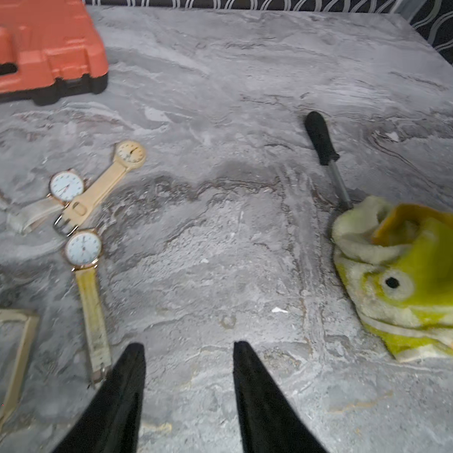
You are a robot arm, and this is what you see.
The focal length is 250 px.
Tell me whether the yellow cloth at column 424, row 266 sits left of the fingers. No
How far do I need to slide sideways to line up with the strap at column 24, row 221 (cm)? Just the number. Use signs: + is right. -15
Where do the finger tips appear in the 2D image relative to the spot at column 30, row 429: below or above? Above
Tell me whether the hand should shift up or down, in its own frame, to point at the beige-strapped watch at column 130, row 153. up
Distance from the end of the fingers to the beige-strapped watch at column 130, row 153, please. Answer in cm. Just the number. 22
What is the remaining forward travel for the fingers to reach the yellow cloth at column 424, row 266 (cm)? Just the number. 10
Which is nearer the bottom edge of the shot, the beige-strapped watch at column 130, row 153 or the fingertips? The fingertips
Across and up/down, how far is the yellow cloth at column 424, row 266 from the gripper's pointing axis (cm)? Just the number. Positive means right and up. (19, -4)
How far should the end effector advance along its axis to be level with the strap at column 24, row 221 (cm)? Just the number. 13
